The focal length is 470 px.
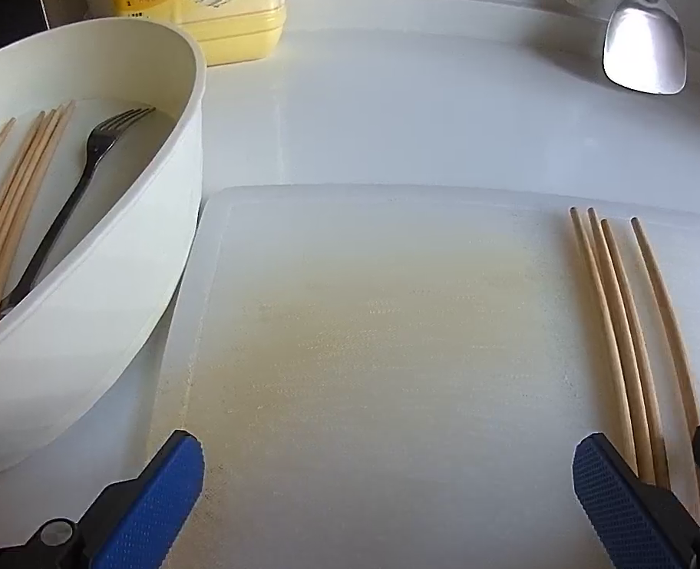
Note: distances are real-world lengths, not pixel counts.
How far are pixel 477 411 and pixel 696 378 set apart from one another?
0.106m

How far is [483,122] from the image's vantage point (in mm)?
290

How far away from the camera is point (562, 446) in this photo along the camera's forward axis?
0.484 feet

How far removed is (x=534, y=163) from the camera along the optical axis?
0.263 meters

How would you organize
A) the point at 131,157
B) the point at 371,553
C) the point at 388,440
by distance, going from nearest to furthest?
the point at 371,553 → the point at 388,440 → the point at 131,157

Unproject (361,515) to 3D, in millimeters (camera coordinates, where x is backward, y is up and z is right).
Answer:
(-136, -73, 3)

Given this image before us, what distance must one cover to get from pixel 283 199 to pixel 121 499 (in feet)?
0.556

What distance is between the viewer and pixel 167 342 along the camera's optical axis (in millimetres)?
175

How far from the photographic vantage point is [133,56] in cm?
24.3

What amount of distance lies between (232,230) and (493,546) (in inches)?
6.65

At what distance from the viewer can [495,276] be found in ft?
0.642

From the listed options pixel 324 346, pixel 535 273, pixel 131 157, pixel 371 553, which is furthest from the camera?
pixel 131 157

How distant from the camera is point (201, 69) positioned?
0.176 meters

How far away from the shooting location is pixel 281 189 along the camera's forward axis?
231 millimetres

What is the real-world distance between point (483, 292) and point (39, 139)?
0.908 feet

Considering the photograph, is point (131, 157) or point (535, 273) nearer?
point (535, 273)

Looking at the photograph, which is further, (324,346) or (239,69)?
(239,69)

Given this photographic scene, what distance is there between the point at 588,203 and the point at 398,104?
142 millimetres

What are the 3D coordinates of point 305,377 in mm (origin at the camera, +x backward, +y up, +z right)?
(-166, -33, -16)

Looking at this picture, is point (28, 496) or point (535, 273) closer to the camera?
point (28, 496)

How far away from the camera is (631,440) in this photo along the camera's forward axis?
145 millimetres

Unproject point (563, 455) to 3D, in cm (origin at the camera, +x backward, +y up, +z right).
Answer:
(-14.5, -6.0, 7.5)

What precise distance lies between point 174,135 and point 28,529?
156 mm
